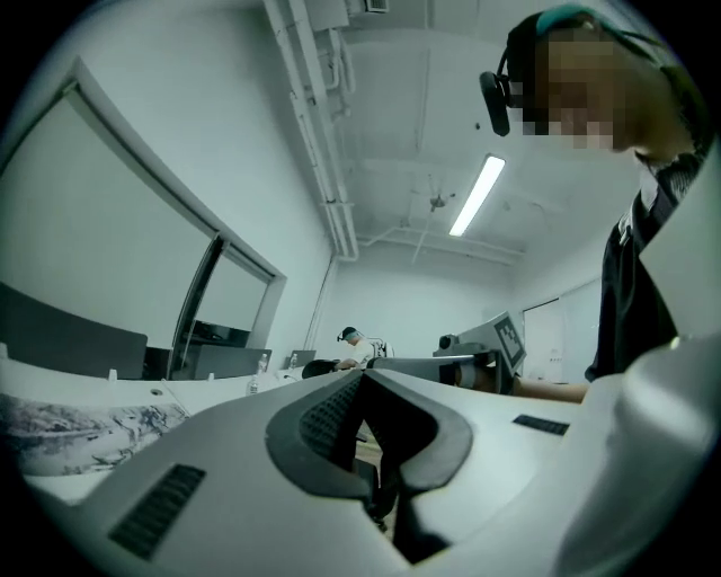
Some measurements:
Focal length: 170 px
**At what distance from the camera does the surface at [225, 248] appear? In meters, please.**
1.087 m

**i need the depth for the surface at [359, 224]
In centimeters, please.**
338.7 cm

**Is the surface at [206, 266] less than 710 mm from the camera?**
no

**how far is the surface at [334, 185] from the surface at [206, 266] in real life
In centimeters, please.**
160.9 cm

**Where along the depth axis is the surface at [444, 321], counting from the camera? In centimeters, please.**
281.4 cm

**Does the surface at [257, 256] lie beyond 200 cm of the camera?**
no

